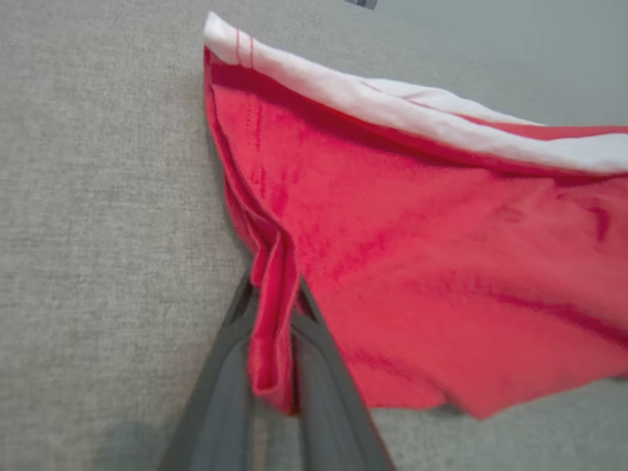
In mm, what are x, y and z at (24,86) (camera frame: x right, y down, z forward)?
(-106, -55, 107)

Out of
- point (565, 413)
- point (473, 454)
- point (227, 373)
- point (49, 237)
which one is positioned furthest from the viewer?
point (565, 413)

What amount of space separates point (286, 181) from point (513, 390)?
0.111m

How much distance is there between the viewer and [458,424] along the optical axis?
0.362 ft

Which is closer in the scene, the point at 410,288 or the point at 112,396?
the point at 112,396

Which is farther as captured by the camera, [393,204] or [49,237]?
[393,204]

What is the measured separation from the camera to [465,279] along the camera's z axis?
0.126 m

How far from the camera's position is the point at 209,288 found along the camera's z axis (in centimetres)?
9.6

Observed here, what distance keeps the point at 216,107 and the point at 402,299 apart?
4.00 inches

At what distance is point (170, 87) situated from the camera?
135mm

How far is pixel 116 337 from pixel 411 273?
98mm

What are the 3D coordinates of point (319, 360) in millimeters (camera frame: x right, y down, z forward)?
(1, 27, 68)

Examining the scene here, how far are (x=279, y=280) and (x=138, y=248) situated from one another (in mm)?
45

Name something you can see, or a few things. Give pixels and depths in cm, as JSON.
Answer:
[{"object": "garment", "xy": [452, 262], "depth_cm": 12.7}]

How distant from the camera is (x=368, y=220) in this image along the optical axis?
130 mm

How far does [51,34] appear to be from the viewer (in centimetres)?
12.7

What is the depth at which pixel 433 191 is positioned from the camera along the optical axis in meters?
0.148

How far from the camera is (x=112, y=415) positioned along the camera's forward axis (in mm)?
72
